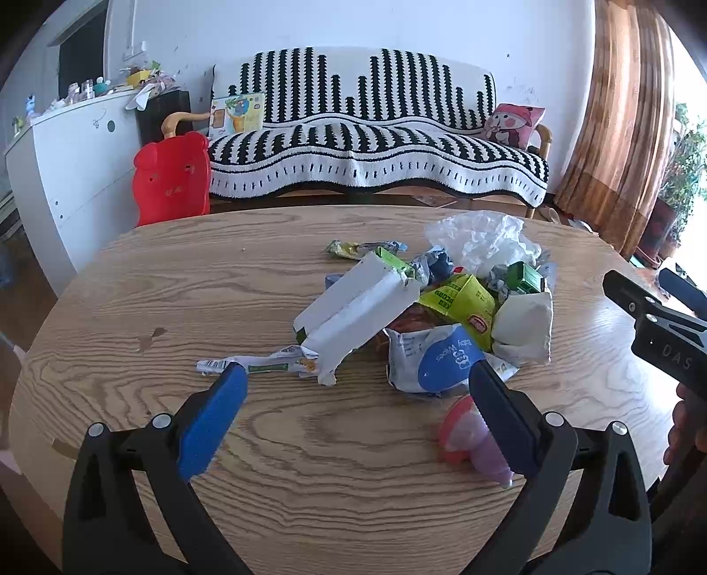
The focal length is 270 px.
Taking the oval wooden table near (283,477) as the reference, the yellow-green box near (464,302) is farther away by 7.4 cm.
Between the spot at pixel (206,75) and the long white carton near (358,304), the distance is 173.6 cm.
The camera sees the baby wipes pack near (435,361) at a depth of 18.6 cm.
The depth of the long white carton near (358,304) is 20.8 cm.
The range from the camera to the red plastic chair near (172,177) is 72.4 cm.
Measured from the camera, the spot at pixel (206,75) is 104.5 cm away.
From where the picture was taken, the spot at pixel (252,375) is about 21.0 cm away.
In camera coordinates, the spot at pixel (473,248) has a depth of 30.4 cm.
